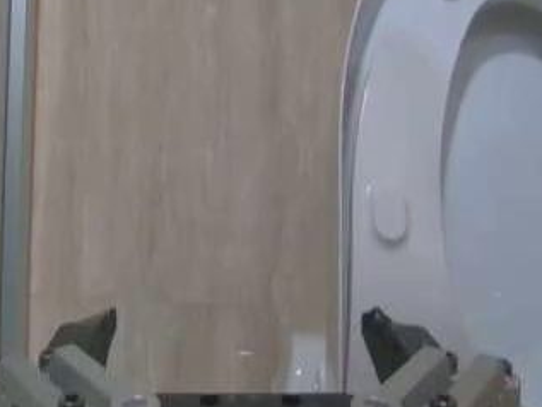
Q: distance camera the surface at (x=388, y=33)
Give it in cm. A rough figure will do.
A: 54 cm.
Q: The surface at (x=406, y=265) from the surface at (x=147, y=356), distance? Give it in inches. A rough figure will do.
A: 16 in.
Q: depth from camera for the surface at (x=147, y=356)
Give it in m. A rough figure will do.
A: 0.76 m.
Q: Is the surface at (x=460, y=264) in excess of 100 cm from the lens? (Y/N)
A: N.
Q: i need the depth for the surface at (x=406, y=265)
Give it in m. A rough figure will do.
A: 0.48 m.
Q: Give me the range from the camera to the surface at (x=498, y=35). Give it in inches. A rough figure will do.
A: 23 in.
